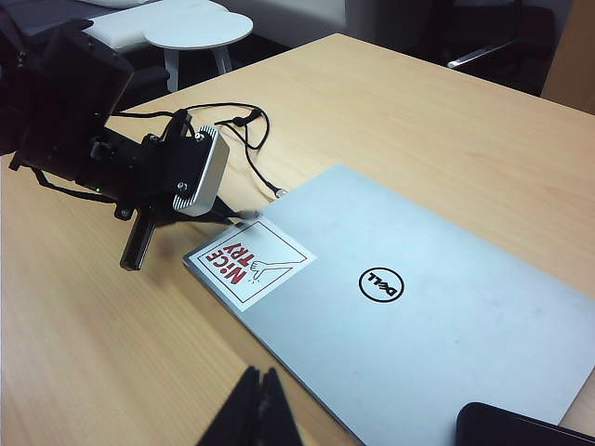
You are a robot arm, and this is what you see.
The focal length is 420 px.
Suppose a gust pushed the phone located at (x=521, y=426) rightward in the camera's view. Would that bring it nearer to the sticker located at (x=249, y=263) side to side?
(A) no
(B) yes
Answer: (A)
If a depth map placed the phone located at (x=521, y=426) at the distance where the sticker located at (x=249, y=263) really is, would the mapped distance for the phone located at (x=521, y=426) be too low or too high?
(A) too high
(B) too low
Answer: (A)
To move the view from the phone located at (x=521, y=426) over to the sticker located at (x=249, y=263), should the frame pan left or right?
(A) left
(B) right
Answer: (A)
